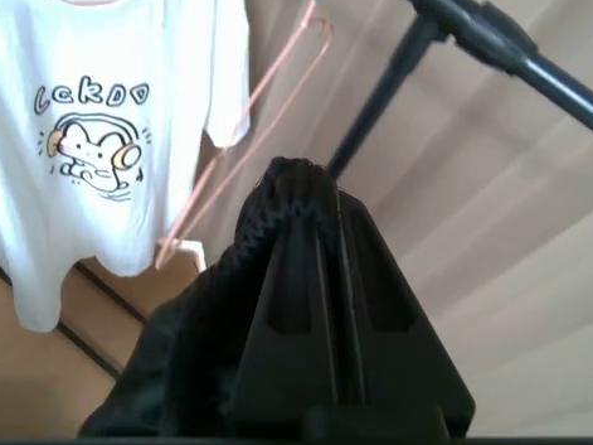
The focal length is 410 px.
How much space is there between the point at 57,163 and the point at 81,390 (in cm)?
72.2

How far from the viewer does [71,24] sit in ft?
1.616

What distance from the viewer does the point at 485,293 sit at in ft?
2.928

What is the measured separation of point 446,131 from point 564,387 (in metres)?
0.666

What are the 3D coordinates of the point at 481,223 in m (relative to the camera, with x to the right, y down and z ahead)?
(0.365, 0.002, 0.811)

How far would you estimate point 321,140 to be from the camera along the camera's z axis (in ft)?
3.031

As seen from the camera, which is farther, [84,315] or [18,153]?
[84,315]

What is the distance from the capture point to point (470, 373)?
107.0cm

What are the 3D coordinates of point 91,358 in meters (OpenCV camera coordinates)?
(-0.582, 0.386, 1.152)

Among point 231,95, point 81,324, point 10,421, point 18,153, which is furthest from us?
point 81,324

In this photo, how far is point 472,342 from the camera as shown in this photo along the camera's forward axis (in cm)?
100.3

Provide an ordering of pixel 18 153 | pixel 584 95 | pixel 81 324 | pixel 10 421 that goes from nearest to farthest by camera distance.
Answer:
pixel 584 95 → pixel 18 153 → pixel 10 421 → pixel 81 324

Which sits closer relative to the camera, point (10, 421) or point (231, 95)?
point (231, 95)

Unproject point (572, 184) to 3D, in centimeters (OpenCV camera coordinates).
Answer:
(45.7, -6.3, 67.9)

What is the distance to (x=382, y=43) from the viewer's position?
72.7 cm

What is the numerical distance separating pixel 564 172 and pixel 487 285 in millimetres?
299

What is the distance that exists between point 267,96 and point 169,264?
74.9 centimetres

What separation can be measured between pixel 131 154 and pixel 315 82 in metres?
0.386

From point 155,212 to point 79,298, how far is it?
575 mm

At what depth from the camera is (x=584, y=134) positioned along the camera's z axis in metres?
0.628

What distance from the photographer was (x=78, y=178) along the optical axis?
28.23 inches

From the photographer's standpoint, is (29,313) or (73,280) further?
(73,280)

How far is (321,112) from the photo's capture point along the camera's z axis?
87.9 centimetres
